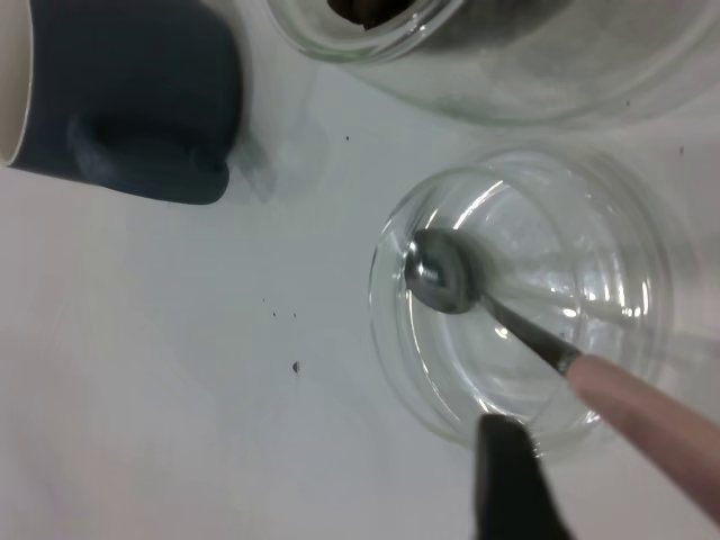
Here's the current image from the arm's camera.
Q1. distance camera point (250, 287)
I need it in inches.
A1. 12.4 inches

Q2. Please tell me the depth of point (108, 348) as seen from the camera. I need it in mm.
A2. 452 millimeters

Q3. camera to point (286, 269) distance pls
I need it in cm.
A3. 29.3 centimeters

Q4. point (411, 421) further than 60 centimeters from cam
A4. no

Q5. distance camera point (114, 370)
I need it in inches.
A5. 17.6 inches

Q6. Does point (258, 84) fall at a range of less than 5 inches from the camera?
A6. no

